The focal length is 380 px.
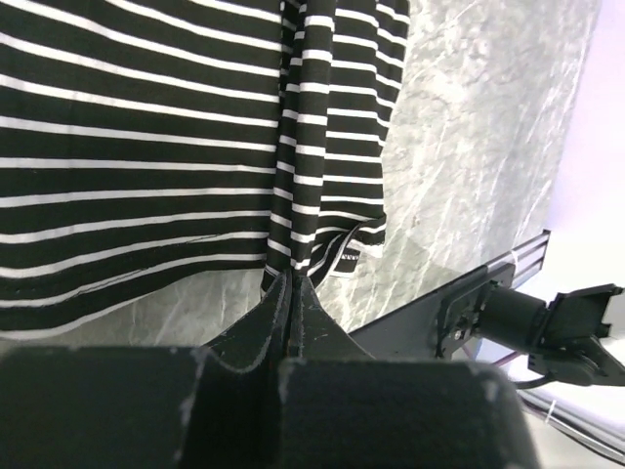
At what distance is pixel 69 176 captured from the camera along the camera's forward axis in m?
0.12

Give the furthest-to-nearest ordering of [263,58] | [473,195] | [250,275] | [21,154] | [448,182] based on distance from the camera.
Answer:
1. [473,195]
2. [448,182]
3. [250,275]
4. [263,58]
5. [21,154]

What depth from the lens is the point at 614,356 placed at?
1.062 ft

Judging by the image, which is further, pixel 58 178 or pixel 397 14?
pixel 397 14

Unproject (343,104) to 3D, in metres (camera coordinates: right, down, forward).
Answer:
(0.016, -0.066, 0.188)

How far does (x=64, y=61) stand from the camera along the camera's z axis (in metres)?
0.11

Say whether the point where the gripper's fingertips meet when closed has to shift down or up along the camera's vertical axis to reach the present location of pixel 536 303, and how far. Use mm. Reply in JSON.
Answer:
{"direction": "down", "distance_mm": 52}

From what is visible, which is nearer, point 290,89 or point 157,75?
point 157,75

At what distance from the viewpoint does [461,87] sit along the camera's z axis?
294mm

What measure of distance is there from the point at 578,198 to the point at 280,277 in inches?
25.08

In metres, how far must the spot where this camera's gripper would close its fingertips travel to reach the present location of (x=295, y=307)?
0.04

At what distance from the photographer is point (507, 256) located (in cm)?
49.6

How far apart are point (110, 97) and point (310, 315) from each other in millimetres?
94

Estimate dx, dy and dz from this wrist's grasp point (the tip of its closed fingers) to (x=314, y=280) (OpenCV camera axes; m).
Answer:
(0.008, 0.006, 0.054)

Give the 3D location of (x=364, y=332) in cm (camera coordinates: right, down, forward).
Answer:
(4.0, 7.1, 28.3)

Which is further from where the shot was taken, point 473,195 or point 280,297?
point 473,195

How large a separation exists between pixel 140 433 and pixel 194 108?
5.23 inches

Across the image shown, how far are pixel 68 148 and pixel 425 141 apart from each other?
0.23 metres

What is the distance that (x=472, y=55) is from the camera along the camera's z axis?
0.964 feet

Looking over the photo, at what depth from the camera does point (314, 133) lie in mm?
161

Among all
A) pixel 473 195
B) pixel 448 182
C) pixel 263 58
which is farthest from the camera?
pixel 473 195

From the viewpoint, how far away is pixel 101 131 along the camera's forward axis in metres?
0.12

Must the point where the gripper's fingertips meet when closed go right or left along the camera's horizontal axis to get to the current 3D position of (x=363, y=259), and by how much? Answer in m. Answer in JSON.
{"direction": "right", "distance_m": 0.041}

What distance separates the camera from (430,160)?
289mm

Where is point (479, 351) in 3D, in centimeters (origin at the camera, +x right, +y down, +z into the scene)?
(21.6, 14.6, 48.5)

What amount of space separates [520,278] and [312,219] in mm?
518

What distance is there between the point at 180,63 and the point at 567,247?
0.69 meters
